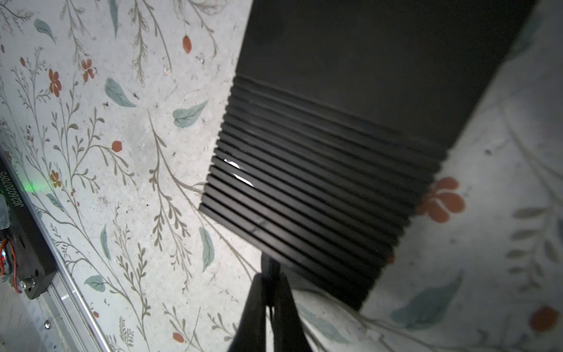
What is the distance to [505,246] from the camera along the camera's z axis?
0.066m

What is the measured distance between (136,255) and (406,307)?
0.551ft

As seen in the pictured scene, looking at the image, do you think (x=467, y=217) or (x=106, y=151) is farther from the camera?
(x=106, y=151)

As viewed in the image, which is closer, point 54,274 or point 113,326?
point 113,326

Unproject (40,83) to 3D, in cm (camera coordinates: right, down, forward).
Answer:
(-19.2, -6.9, 16.4)

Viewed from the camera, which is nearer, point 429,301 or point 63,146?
point 429,301

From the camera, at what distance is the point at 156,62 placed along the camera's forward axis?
0.113 metres

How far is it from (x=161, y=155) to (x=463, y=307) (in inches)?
6.18

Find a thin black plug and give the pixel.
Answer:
(270,263)

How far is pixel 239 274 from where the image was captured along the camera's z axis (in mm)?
111

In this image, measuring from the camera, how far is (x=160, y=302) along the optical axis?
142mm

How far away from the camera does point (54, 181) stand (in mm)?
178

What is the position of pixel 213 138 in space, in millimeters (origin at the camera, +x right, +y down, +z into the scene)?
(-31, -16, 105)

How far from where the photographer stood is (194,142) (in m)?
0.110

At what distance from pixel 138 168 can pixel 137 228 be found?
4.1 cm

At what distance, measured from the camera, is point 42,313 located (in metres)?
0.221

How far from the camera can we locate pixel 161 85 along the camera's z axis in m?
0.114

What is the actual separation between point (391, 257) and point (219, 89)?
10.5 cm
